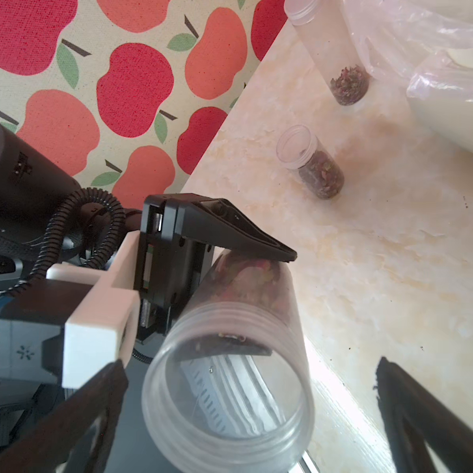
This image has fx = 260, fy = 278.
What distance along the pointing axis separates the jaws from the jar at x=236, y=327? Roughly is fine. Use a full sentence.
The axial distance from the jaws to the jar at x=236, y=327 is 1 centimetre.
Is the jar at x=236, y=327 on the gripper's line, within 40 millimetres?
Yes.
